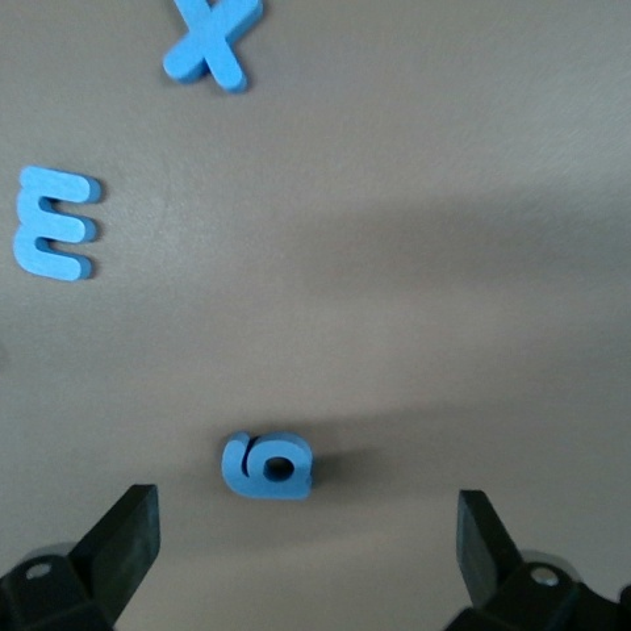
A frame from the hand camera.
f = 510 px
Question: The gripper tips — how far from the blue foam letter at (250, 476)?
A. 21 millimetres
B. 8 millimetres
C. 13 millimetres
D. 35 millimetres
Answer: D

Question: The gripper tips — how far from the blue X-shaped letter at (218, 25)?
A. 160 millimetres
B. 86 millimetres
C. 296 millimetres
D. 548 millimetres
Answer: A

